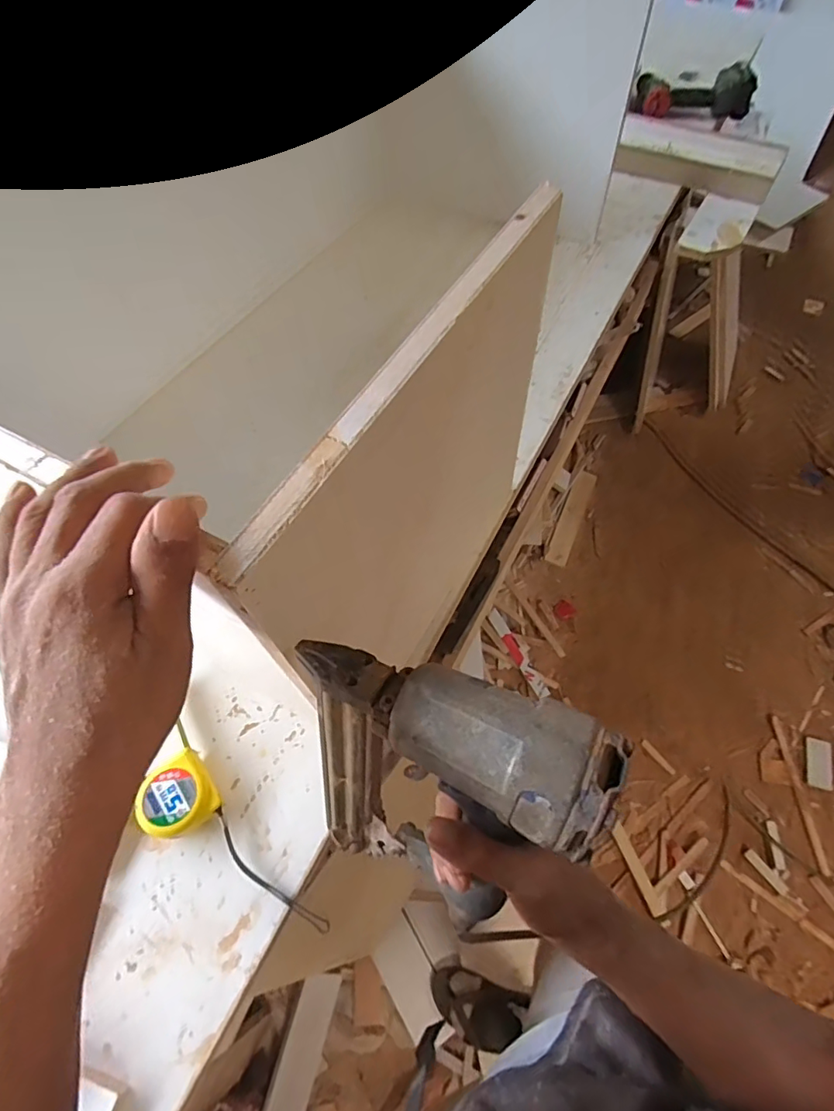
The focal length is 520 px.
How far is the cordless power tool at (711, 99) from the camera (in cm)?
115.7
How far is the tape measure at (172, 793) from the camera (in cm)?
49.7
